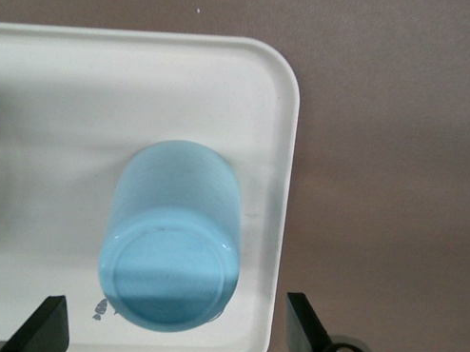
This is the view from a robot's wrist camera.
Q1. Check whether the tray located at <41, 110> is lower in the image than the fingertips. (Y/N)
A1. N

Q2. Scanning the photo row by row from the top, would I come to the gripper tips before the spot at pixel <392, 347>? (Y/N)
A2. Y

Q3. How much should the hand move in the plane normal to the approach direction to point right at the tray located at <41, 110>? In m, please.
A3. 0.080 m to the left / 0.087 m up

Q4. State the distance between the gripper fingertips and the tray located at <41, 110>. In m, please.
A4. 0.128 m

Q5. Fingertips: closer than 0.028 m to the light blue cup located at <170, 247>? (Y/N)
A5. N

